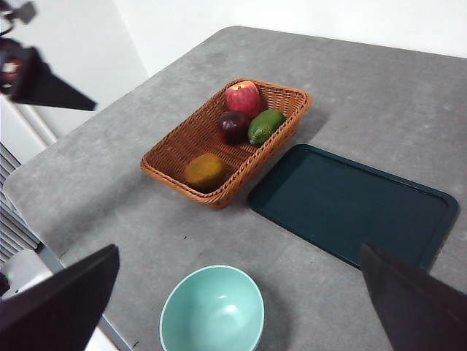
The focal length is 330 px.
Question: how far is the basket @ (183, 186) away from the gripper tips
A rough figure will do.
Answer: 392 mm

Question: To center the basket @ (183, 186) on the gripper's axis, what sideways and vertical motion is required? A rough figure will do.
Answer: 86 mm left, then 128 mm down

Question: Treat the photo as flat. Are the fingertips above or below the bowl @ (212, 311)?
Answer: above

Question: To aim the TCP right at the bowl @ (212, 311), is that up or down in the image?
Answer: down

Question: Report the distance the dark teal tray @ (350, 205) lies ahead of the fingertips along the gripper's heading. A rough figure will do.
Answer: 331 mm

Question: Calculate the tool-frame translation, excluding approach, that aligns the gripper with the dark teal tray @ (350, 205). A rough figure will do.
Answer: 163 mm right, then 146 mm down

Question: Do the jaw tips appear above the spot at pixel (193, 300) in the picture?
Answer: yes

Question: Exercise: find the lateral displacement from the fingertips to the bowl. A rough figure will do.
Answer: 34 mm left

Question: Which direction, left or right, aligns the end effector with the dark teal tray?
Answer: right

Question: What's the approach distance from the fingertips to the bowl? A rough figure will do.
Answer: 222 mm

